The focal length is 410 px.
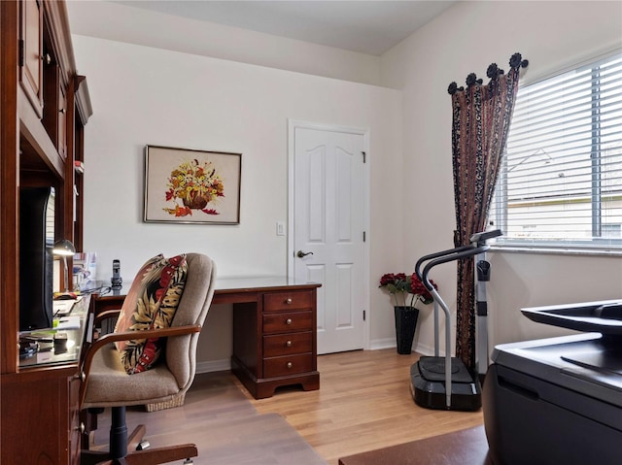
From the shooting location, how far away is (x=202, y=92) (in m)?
3.42

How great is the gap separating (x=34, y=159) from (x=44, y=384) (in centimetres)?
118

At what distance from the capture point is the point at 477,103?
3.22 meters

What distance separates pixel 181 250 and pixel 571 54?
10.1 feet

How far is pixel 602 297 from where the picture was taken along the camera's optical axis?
7.81 ft

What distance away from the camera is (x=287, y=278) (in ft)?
11.5

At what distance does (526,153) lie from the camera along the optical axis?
2.99 metres

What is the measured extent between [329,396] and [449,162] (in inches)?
86.1

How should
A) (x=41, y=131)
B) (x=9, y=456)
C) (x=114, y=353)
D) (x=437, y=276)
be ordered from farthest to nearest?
(x=437, y=276) → (x=114, y=353) → (x=41, y=131) → (x=9, y=456)

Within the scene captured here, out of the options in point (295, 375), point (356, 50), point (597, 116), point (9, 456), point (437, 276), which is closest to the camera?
point (9, 456)

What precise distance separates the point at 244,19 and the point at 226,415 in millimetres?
3367

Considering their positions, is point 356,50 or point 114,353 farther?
point 356,50

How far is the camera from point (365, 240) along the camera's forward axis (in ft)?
13.3

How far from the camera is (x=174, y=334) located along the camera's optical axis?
1765 millimetres

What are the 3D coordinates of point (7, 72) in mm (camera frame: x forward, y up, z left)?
(997, 386, 731)

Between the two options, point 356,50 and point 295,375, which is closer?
point 295,375

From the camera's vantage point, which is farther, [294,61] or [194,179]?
[294,61]

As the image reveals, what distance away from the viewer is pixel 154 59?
128 inches

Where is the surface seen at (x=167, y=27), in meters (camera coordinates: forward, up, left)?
(3.73, 1.85, 1.29)

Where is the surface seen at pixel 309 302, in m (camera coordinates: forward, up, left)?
(3.07, -0.52, 0.01)

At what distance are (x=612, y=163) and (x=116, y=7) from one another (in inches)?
155

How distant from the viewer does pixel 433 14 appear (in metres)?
3.77

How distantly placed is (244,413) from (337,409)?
0.60m
